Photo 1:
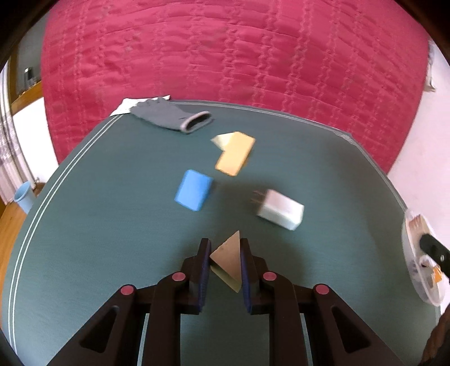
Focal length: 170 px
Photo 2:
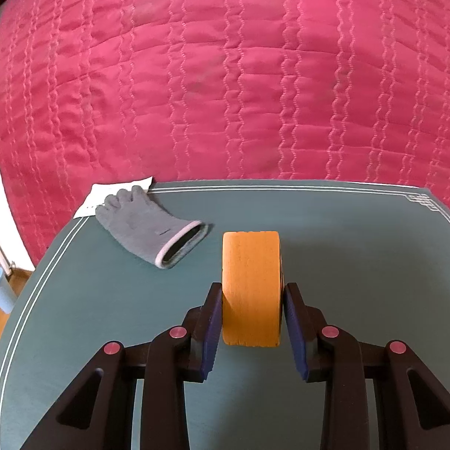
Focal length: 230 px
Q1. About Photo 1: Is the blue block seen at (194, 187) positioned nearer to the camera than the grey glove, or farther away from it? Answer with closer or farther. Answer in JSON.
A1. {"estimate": "closer"}

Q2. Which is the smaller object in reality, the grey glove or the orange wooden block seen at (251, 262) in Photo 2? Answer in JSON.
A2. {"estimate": "orange wooden block"}

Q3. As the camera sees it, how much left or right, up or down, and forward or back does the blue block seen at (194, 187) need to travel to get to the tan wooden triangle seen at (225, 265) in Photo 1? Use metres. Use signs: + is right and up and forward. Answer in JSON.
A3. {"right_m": 0.033, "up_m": -0.053, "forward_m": -0.079}

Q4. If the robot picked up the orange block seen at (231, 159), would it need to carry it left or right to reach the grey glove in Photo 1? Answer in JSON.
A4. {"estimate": "left"}

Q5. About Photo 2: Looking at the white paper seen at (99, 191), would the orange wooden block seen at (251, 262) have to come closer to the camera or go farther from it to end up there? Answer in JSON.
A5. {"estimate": "farther"}

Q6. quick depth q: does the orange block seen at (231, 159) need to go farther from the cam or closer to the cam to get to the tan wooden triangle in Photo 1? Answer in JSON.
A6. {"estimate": "closer"}

